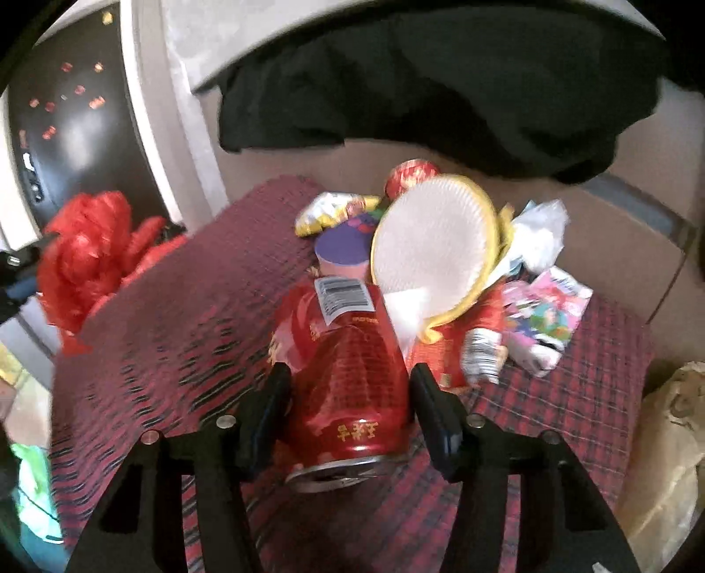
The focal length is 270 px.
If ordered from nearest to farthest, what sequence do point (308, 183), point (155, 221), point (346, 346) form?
1. point (346, 346)
2. point (155, 221)
3. point (308, 183)

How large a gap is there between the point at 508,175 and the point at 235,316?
276 mm

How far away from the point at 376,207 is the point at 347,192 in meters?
0.117

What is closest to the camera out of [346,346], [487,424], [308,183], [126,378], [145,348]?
[487,424]

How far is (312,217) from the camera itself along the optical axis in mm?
288

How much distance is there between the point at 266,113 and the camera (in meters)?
0.338

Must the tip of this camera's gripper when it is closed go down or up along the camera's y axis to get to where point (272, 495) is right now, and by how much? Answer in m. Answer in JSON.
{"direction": "down", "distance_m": 0.081}

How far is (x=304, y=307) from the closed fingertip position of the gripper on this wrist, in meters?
0.040

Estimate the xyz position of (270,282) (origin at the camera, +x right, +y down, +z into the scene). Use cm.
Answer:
(-8.3, -1.7, 27.0)

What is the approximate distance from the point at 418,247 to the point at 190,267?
0.984 feet

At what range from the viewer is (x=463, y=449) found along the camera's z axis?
67 millimetres

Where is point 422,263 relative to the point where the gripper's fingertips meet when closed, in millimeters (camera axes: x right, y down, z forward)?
(46, -59, 43)

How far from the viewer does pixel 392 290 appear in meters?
0.188

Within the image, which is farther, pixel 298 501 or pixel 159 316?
pixel 159 316

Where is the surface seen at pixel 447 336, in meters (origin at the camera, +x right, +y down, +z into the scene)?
(0.061, 0.024, 0.162)

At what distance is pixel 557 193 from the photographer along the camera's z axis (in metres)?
0.186

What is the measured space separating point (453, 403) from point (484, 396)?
0.312 feet

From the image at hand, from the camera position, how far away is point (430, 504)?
0.114m

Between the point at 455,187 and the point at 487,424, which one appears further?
the point at 455,187

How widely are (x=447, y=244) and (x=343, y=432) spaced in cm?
12.5

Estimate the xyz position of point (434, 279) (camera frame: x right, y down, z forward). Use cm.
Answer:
(5.2, -1.2, 16.3)

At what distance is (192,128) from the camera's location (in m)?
0.519

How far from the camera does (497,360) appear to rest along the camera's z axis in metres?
0.138

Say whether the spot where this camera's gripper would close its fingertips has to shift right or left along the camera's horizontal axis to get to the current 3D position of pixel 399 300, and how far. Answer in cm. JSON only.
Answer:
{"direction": "right", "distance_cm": 3.0}

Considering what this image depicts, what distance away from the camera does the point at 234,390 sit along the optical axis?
0.181 metres

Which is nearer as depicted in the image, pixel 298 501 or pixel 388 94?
pixel 298 501

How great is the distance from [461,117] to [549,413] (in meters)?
0.234
